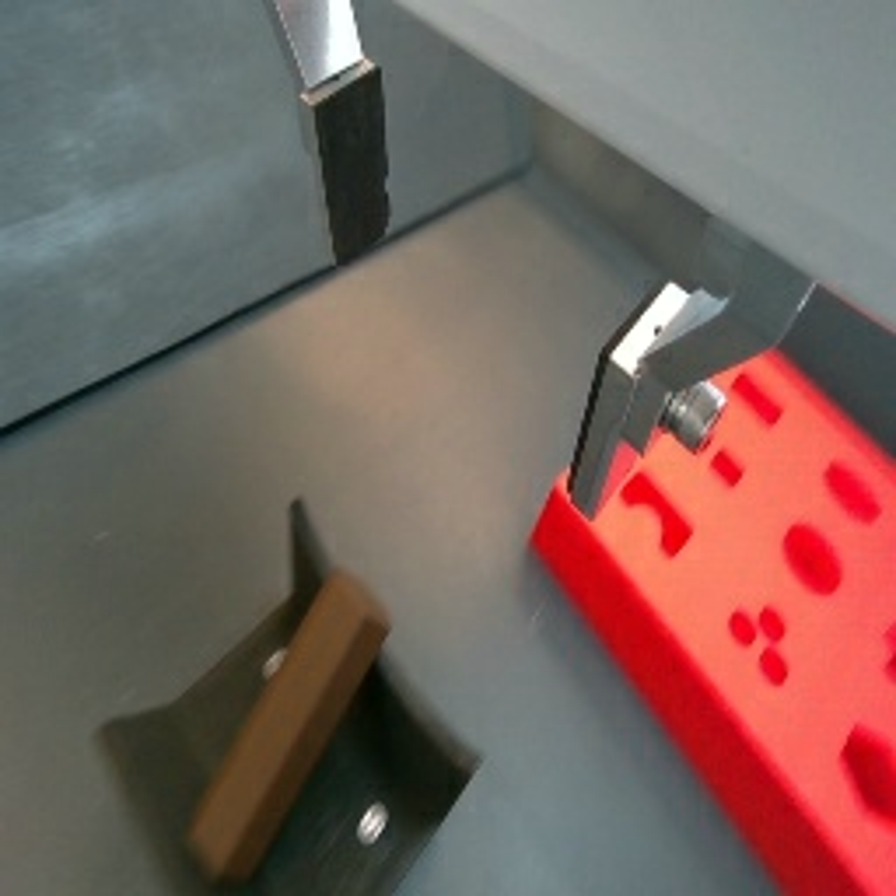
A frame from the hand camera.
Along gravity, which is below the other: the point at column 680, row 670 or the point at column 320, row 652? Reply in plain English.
The one that's lower is the point at column 680, row 670.

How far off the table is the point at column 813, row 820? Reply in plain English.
The point at column 813, row 820 is 48 millimetres above the table.

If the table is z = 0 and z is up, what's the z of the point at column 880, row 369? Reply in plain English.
Relative to the table, the height of the point at column 880, row 369 is 54 millimetres.

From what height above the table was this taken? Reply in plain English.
The lens's height over the table is 291 millimetres.

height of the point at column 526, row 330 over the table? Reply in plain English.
The point at column 526, row 330 is 0 millimetres above the table.

